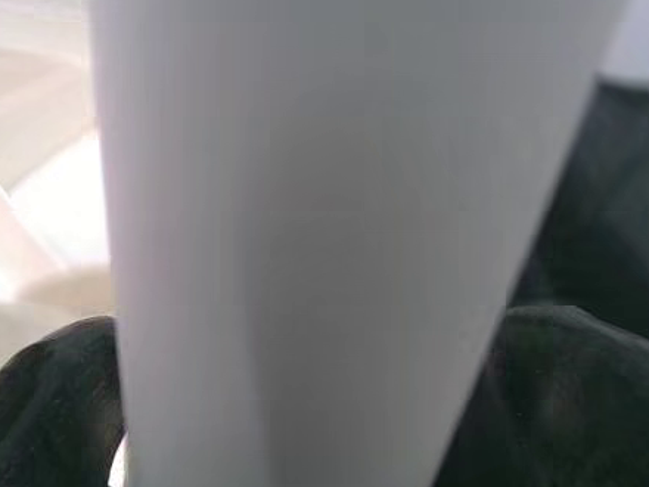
Query: Estimate depth: the point at (264, 399). Use a full sentence.
Result: The distance from the camera to the point at (264, 399) is 6.0 cm.
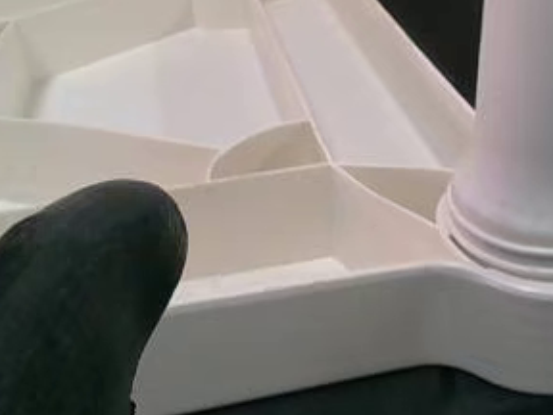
Query: Estimate depth: the point at (452, 191). Use a full sentence.
Result: The distance from the camera to the point at (452, 191) is 18.9 cm.
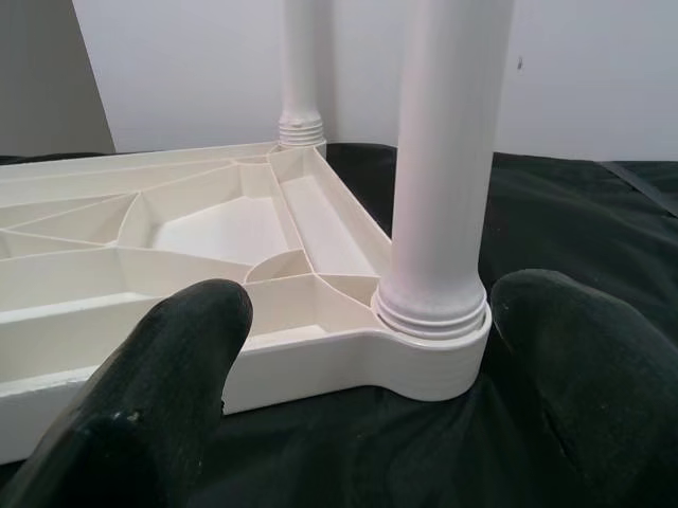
Query: Estimate depth: the point at (358, 261). Use a full sentence.
Result: The distance from the camera to the point at (358, 261) is 29.3 cm.
